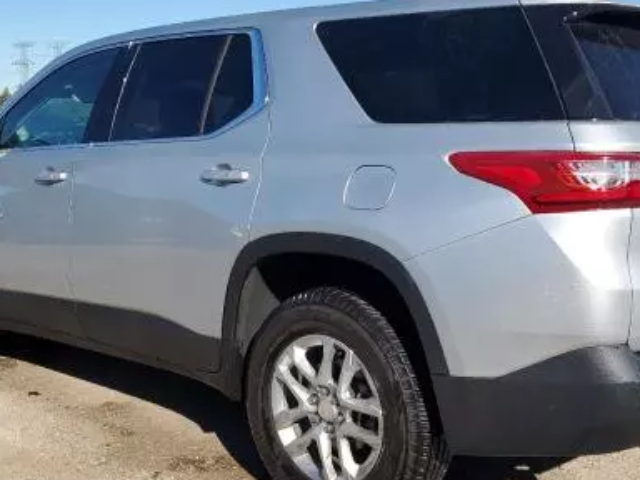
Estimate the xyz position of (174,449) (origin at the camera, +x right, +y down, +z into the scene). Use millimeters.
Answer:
(-670, 964, 4199)

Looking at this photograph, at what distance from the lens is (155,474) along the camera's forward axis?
12.8ft

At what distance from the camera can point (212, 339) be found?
12.2 feet

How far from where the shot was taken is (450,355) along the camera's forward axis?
2914 mm

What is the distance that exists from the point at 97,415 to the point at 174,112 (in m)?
1.67

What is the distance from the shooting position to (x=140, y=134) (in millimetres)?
4163

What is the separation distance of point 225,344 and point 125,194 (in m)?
0.88

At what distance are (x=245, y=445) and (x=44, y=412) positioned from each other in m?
1.19

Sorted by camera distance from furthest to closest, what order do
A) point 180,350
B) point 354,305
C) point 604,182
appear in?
point 180,350 → point 354,305 → point 604,182

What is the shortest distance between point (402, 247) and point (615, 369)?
0.77 m

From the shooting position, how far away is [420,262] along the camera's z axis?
2938 mm

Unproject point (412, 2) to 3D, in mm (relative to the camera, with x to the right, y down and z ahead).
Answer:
(349, -894, 3400)

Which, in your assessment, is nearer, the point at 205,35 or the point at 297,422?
the point at 297,422

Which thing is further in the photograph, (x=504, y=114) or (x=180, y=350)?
(x=180, y=350)

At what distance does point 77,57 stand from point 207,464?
7.26 ft

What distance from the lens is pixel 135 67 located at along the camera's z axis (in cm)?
438

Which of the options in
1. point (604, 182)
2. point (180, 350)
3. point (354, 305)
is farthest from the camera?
point (180, 350)

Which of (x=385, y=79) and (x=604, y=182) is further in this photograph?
(x=385, y=79)

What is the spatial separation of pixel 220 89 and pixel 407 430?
1701 mm

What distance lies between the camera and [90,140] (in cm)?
442

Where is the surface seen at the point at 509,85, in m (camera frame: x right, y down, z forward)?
(0.62, -0.51, 2.97)

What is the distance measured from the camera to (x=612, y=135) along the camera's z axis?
8.97ft

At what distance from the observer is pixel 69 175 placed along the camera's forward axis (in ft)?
14.5
